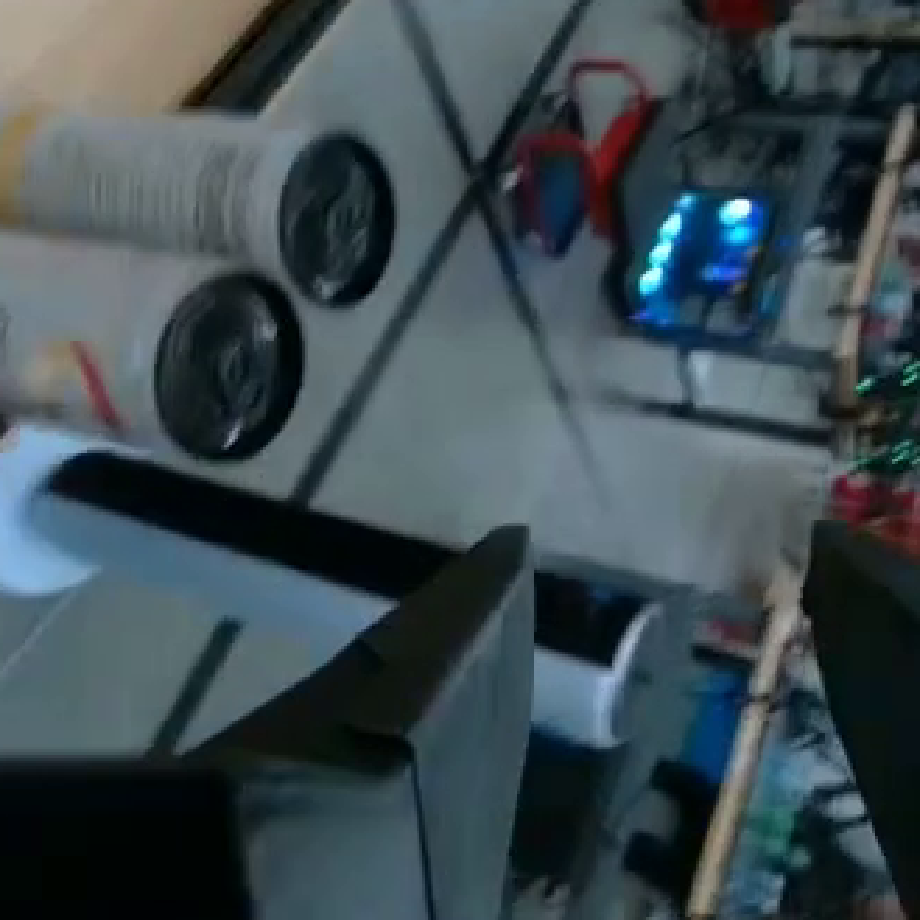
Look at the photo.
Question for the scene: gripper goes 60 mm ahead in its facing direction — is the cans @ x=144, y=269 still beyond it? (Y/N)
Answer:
Y
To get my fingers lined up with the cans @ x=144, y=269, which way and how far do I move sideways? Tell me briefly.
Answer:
Around 121 mm to the left.
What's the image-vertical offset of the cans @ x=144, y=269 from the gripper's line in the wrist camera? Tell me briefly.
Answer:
8 mm up.
